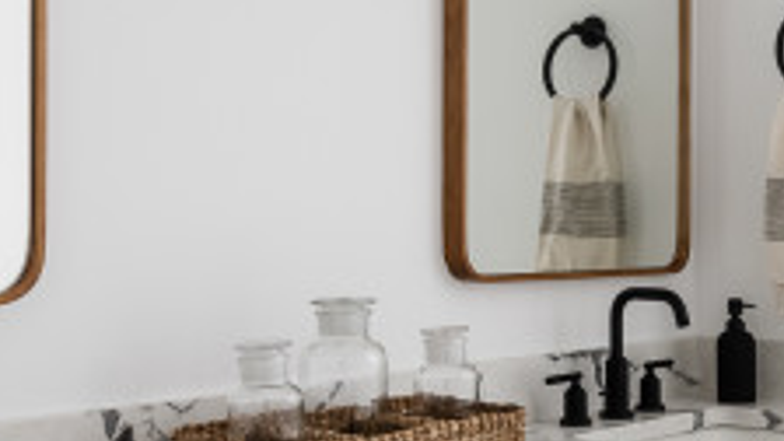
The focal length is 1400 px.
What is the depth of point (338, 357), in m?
1.708
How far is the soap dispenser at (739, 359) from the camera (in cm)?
249.8
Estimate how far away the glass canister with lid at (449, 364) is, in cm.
184.7
